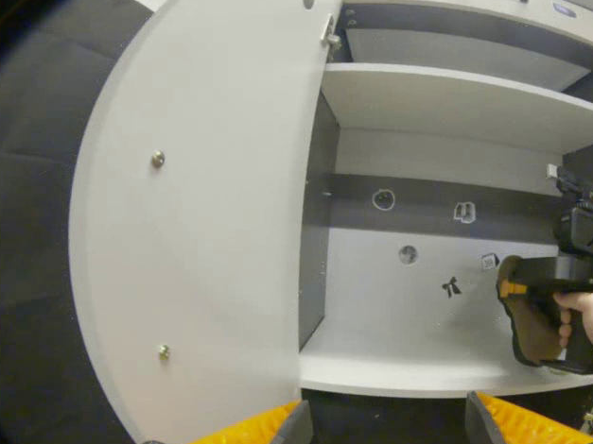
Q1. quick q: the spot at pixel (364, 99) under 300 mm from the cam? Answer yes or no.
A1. No.

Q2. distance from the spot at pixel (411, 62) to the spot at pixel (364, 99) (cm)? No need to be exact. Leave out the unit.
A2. 24

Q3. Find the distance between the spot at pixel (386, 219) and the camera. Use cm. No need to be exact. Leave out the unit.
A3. 55

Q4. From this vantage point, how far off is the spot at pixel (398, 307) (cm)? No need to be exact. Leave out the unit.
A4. 53

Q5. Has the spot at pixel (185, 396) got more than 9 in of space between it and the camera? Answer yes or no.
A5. No.

